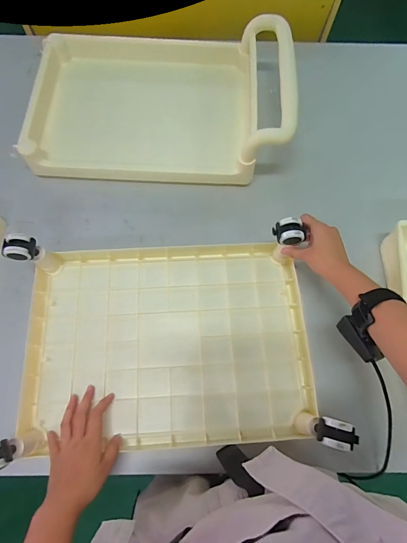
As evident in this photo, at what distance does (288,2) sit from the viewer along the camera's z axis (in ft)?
2.686

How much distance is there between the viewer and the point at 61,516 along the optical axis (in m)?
0.384

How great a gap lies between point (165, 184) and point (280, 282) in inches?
12.13

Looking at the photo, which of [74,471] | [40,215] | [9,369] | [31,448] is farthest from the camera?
[40,215]

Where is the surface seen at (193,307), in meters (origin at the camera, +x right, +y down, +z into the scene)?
(-0.019, 0.066, 0.581)

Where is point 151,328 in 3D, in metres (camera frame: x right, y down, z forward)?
(-0.093, 0.102, 0.571)

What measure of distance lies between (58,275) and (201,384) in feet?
1.082

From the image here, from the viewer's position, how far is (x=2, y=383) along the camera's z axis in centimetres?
57.4

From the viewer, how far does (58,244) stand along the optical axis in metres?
0.656

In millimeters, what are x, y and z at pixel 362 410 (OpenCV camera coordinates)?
(281, 244, 559)

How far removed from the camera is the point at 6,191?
708mm

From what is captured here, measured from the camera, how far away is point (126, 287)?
59.4 centimetres

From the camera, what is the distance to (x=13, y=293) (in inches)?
23.94

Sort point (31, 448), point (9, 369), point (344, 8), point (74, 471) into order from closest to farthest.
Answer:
point (74, 471), point (31, 448), point (9, 369), point (344, 8)

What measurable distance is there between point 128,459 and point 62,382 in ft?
0.548

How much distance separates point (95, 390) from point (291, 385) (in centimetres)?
33.2

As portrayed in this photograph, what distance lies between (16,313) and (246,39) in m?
0.740

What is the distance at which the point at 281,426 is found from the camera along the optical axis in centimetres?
52.3

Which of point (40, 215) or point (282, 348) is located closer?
point (282, 348)

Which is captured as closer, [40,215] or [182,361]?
[182,361]

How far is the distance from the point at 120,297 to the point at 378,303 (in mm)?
418

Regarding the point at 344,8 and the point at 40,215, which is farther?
the point at 344,8

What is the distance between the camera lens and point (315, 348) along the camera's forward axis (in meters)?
0.610
